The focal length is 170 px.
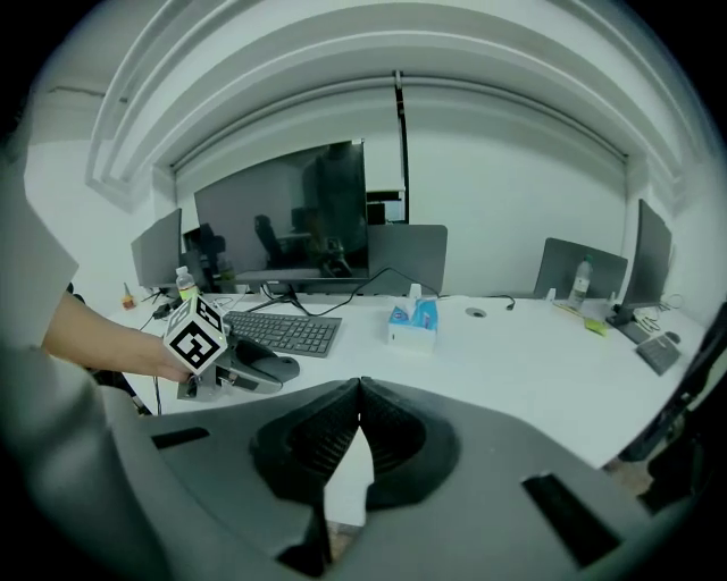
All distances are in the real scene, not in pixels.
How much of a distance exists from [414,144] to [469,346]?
0.838 metres

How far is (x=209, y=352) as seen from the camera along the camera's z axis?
172 mm

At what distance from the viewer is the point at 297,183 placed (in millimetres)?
380

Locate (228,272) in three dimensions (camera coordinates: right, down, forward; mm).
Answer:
(-486, -72, 522)

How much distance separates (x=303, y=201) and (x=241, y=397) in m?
0.464

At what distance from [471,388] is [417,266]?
0.399m

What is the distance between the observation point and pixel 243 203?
1.356 feet

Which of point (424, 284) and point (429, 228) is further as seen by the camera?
point (424, 284)

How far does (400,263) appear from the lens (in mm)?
560

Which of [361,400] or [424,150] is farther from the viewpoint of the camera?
[424,150]

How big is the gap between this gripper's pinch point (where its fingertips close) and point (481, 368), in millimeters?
321

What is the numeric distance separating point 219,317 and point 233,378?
3.88 inches

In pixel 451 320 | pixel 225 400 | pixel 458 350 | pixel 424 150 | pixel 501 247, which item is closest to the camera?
pixel 225 400

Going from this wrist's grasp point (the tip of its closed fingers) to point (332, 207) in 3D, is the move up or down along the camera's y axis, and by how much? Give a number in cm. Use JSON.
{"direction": "up", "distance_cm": 26.8}

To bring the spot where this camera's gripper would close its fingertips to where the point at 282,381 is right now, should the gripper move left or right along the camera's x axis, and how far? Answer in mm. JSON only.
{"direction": "left", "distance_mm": 145}

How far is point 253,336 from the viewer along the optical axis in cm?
39.1

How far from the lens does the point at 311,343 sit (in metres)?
0.375

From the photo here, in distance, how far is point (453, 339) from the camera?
382 mm

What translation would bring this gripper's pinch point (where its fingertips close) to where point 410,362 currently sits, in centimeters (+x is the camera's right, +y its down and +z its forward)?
(10.2, 9.0, 22.4)

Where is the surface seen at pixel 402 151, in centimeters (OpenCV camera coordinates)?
(17.5, -64.4, 64.1)

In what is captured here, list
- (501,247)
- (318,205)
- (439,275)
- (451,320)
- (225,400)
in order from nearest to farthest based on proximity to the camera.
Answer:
1. (225,400)
2. (318,205)
3. (451,320)
4. (439,275)
5. (501,247)

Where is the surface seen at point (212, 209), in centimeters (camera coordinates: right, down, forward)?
(-50.5, -28.0, 42.9)

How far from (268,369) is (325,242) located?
32.7cm

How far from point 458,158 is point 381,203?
0.425 metres

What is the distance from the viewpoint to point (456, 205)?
27.08 inches

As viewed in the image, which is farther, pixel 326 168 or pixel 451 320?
pixel 451 320

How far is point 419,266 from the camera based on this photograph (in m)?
0.554
